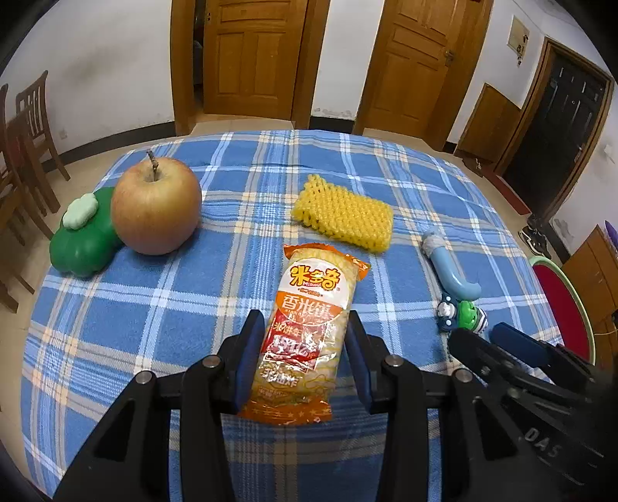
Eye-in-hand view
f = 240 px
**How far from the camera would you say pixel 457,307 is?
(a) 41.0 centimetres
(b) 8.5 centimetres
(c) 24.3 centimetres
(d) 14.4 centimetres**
(d)

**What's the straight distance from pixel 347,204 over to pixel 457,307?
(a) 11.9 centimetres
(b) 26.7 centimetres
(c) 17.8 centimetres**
(a)

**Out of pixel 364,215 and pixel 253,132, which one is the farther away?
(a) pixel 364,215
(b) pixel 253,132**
(b)

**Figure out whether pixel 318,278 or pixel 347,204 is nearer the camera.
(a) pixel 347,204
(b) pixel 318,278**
(b)

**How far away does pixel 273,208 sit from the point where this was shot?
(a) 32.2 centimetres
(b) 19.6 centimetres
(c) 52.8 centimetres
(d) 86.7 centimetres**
(b)

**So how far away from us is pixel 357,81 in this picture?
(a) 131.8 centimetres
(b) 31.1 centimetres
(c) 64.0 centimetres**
(a)

